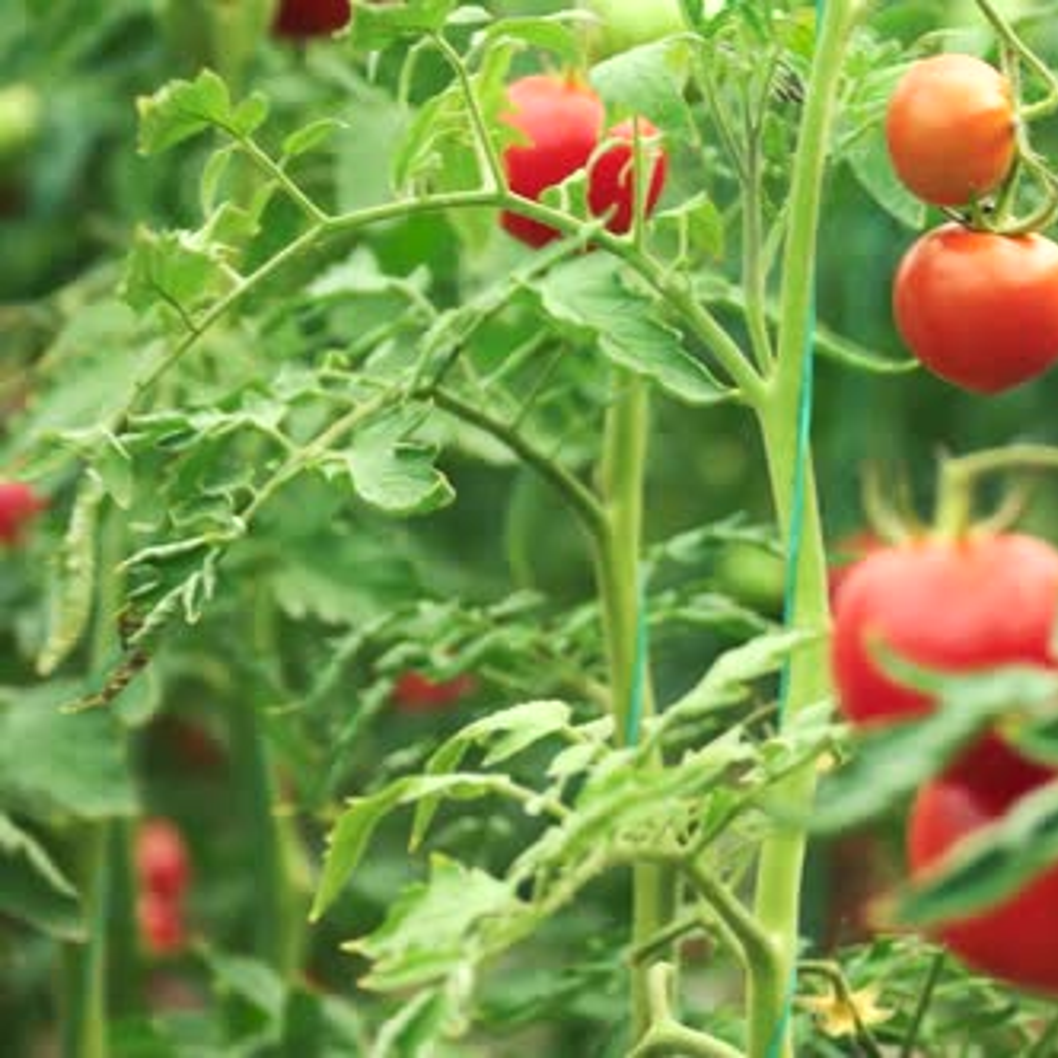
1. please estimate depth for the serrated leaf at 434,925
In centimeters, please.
103
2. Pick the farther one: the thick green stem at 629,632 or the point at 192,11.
point at 192,11
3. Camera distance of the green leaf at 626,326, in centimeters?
122
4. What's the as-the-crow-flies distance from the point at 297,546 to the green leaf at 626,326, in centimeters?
42
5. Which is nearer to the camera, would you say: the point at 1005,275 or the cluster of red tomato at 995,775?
cluster of red tomato at 995,775
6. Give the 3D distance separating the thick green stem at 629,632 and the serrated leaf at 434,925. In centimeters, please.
35
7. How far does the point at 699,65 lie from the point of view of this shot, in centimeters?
121
